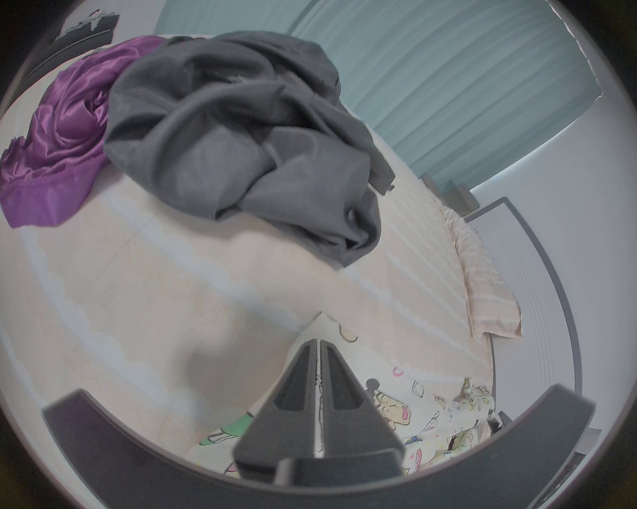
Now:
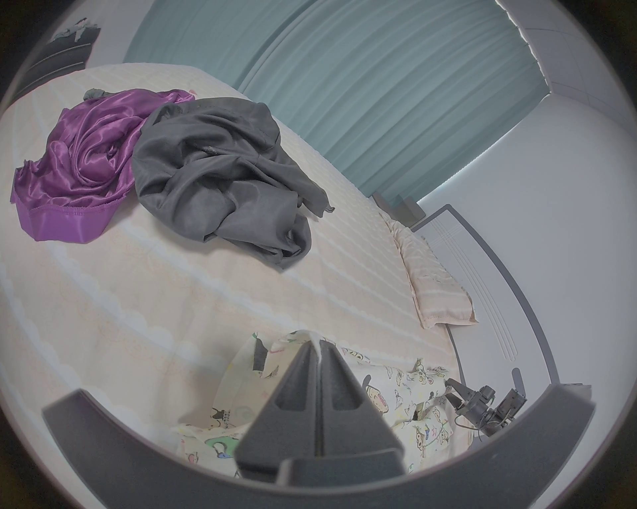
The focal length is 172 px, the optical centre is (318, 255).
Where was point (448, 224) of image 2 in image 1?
[504, 219]
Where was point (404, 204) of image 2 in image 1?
[457, 191]
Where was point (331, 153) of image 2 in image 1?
[379, 128]
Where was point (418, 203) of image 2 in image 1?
[471, 191]
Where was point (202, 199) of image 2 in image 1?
[216, 145]
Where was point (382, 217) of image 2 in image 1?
[435, 203]
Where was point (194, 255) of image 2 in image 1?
[207, 241]
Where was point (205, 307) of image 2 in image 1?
[219, 331]
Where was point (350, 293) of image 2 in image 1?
[414, 298]
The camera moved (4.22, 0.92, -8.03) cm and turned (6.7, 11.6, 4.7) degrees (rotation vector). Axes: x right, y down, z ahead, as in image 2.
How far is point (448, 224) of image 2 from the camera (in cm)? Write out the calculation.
In image 1: (504, 219)
Lens distortion: too large to triangulate
Depth ~ 106.5 cm
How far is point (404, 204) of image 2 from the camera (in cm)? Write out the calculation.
In image 1: (457, 191)
Lens distortion: too large to triangulate
Depth ~ 148.8 cm
